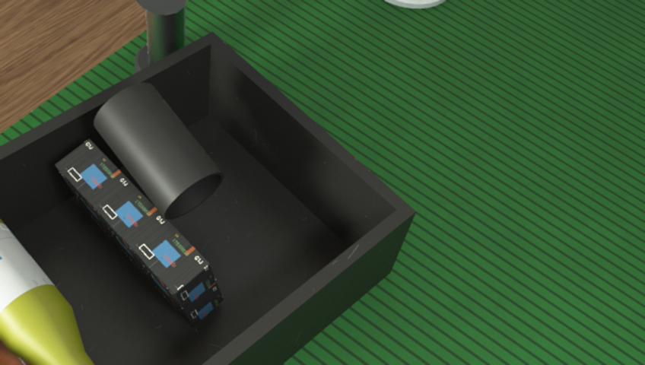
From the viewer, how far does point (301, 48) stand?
1040mm

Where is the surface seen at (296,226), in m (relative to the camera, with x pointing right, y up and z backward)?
(-0.029, -0.048, -0.877)

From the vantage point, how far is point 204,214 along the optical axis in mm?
869

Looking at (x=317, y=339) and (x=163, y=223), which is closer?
(x=163, y=223)

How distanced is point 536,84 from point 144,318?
1.949ft

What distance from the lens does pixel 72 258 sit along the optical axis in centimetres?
81.7

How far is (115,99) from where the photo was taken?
2.369ft

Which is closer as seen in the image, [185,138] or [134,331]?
[185,138]

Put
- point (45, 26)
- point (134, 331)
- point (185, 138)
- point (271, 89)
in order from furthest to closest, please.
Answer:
point (45, 26)
point (271, 89)
point (134, 331)
point (185, 138)

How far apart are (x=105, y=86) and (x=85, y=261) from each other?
0.791ft

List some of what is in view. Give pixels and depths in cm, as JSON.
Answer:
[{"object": "box", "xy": [141, 232], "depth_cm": 73.0}]

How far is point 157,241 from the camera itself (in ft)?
2.379

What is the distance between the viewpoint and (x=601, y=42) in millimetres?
1128

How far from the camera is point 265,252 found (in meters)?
0.852

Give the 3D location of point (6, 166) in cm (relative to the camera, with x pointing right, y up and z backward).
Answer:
(-29.4, 1.4, -74.8)

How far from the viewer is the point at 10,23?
1915 mm

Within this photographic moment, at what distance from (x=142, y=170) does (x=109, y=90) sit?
12.9 cm

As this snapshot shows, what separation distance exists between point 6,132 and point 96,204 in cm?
22.6
